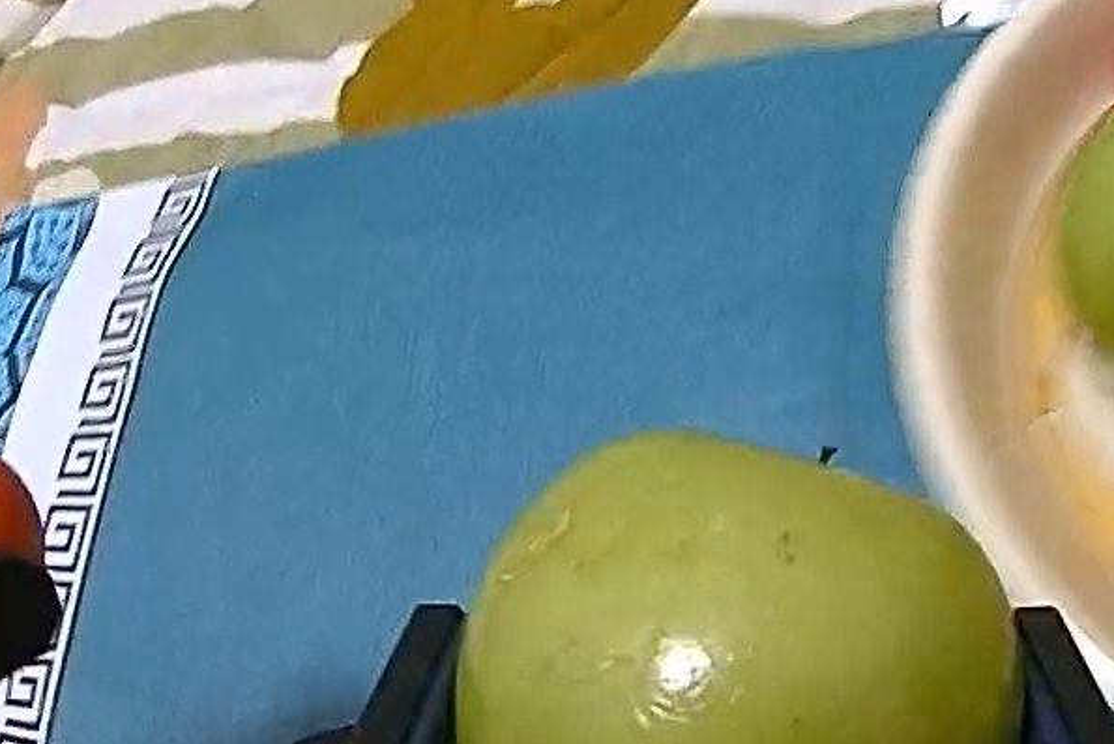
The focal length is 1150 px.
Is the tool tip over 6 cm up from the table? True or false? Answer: true
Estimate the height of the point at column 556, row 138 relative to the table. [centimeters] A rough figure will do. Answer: 0 cm
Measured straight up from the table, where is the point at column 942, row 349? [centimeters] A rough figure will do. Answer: 4 cm
